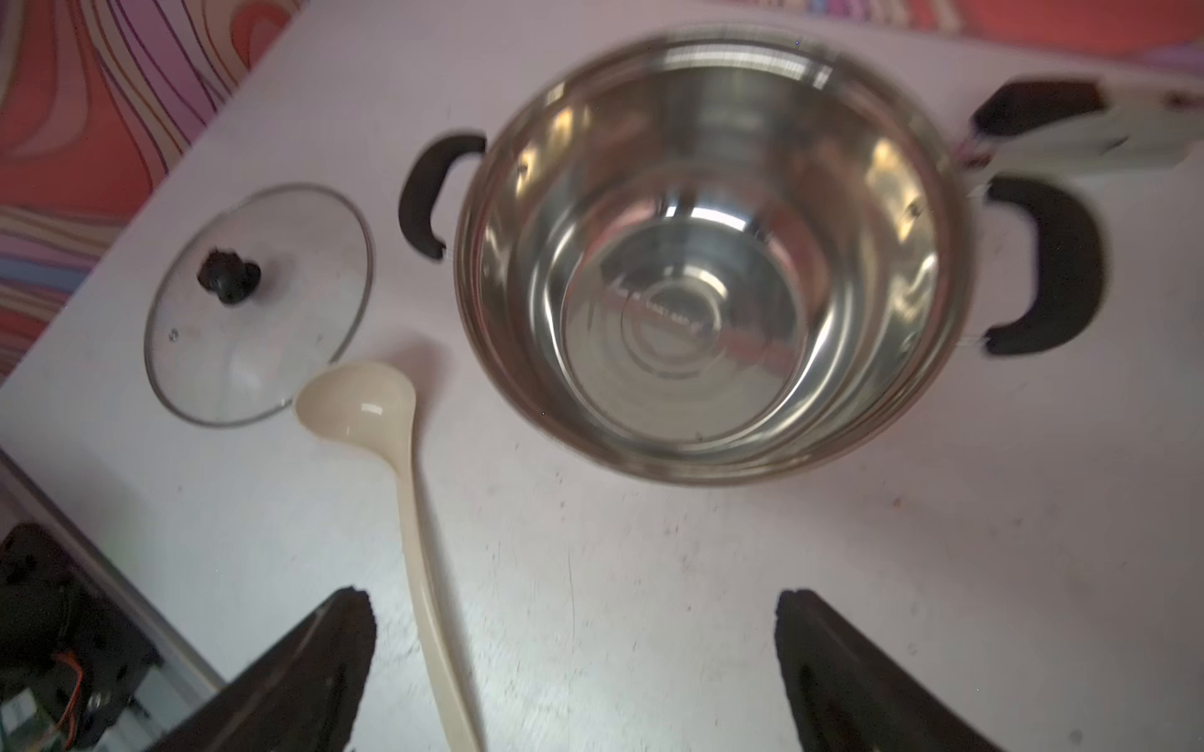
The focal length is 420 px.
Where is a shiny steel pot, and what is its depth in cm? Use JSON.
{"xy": [717, 239], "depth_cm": 33.6}
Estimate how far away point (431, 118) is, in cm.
45.8
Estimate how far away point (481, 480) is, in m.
0.322
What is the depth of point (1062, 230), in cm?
18.3
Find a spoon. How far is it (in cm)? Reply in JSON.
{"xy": [357, 403], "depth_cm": 36.1}
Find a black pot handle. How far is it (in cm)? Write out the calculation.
Pixel: (1068, 301)
Edge pixels: (1044, 351), (1046, 183)
Size in pixels = √((1046 − 1044)² + (351 − 183)²) = 168 px
Physical size ≈ 7.2 cm
Distance = focal length × physical size ÷ size in pixels = 420 × 7.2 ÷ 168 = 18.0 cm
